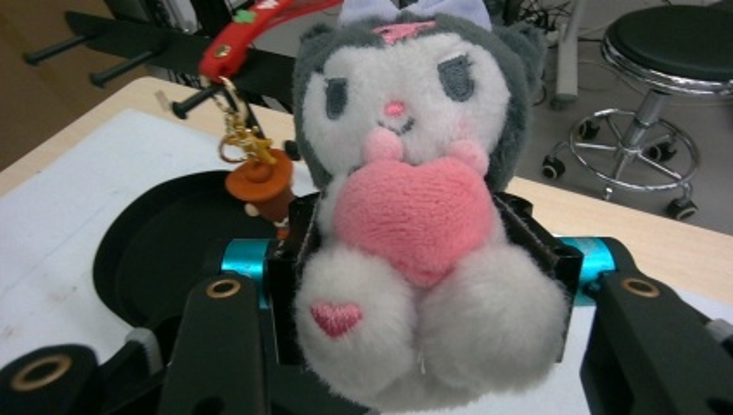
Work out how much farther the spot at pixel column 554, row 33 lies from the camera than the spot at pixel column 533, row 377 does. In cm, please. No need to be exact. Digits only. 155
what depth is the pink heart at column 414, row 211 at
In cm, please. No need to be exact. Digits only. 7
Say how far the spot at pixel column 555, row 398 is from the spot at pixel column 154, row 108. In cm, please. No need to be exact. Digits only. 58
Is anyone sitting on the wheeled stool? No, it's empty.
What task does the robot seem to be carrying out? It seems to be picking up or moving a plush toy.
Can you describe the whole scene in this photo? A robot gripper holds a grey and white plush toy with a pink heart above a table with a white covering. Behind it are a round black tray and a small orange-brown figure keychain on a red strap. A round stool on wheels stands on the floor in the background.
